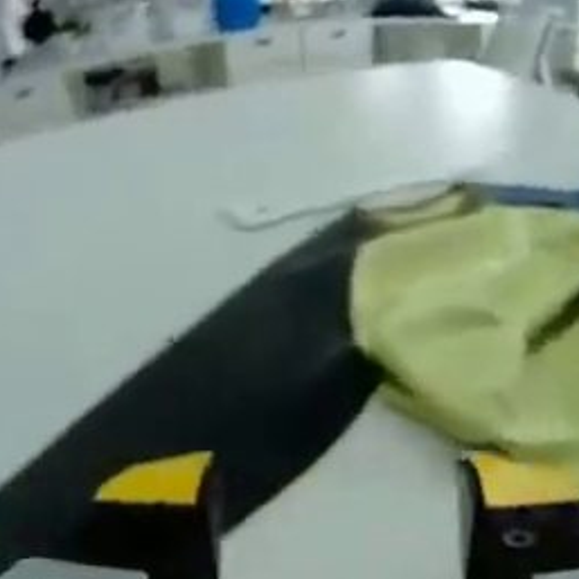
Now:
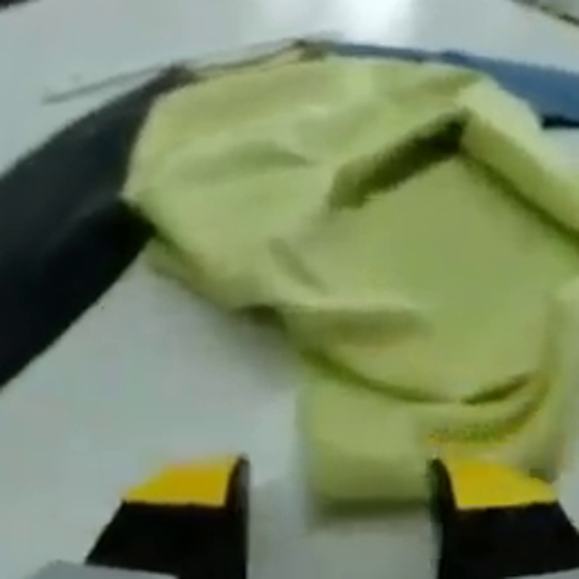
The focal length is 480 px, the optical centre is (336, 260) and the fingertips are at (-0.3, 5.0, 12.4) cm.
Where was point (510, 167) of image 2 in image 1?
out of view
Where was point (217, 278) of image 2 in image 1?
[453, 419]
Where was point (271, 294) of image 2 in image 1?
[495, 433]
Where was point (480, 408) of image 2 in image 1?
out of view
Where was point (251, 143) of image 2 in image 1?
[455, 304]
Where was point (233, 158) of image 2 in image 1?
[443, 317]
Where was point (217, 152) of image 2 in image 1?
[430, 311]
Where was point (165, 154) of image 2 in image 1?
[383, 308]
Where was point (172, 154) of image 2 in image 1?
[391, 310]
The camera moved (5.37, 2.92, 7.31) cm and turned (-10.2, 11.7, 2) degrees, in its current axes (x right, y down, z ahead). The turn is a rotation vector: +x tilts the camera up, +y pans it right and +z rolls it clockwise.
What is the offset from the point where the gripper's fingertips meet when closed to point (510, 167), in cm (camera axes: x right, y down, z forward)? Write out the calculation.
In image 1: out of view, so can't triangulate
Estimated depth ≈ 23.0 cm
Right of the camera ≈ 8.9 cm
Down from the camera ≈ -4.7 cm
Offset = (right, down, depth) - fingertips = (8.9, -4.7, 23.0) - (-0.3, 5.0, 12.4) = (9.2, -9.7, 10.6) cm
Would closing now pinch that exact spot? no
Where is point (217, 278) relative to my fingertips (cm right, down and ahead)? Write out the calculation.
In image 1: (453, 419)
Lens distortion: too large to triangulate
Estimated depth ≈ 16.3 cm
Right of the camera = (x - centre x) · depth / focal length = (217 - 336) · 16.3 / 480 = -4.0 cm
Down from the camera = (y - centre y) · depth / focal length = (278 - 260) · 16.3 / 480 = 0.6 cm
Offset = (right, down, depth) - fingertips = (-4.0, 0.6, 16.3) - (-0.3, 5.0, 12.4) = (-3.7, -4.4, 3.9) cm
Would closing now pinch that exact spot? no
